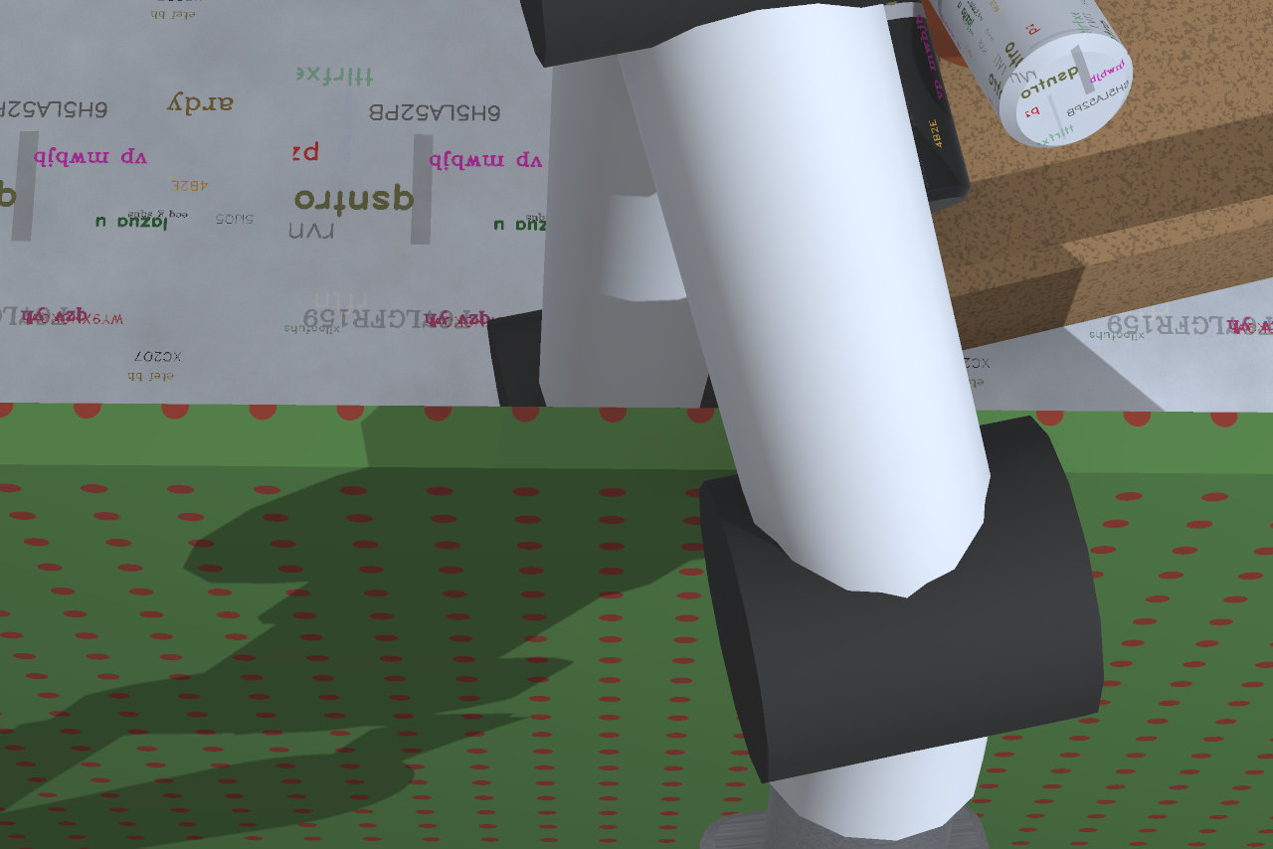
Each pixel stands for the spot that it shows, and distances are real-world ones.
Going straight from the spot at pixel (x=295, y=314) to the spot at pixel (x=372, y=143) covers 0.1 m.
The camera sees the spot at pixel (x=222, y=374) at a depth of 1.5 m.
The estimated depth of the spot at pixel (x=706, y=403) from the camera is 1.3 m.
